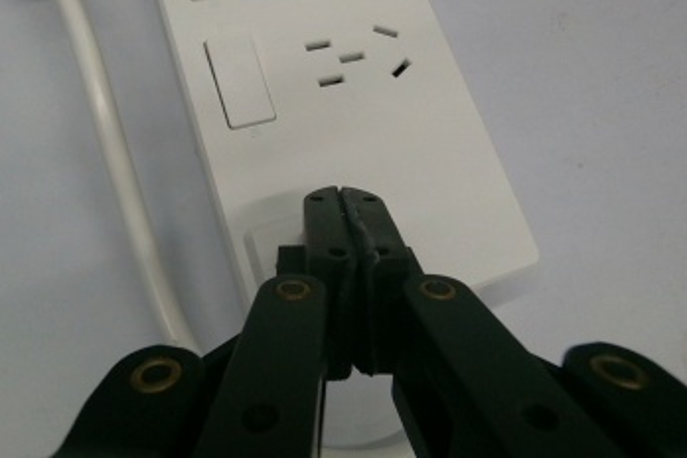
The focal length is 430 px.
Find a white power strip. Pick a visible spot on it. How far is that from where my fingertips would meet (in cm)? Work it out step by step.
Where the fingertips would meet: at (348, 229), depth ≈ 11.2 cm
White power strip: at (332, 101), depth ≈ 12.8 cm
Ahead = object depth - fingertip depth = 12.8 - 11.2 = 1.6 cm
Right of the fingertips ≈ -0.3 cm
Down from the fingertips ≈ -3.8 cm
Straight-line distance = √(ahead² + right² + down²) = √(1.6² + (-0.3)² + (-3.8)²) = 4.1 cm
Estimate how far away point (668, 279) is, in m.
0.159
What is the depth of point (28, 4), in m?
0.148
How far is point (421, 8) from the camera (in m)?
0.142
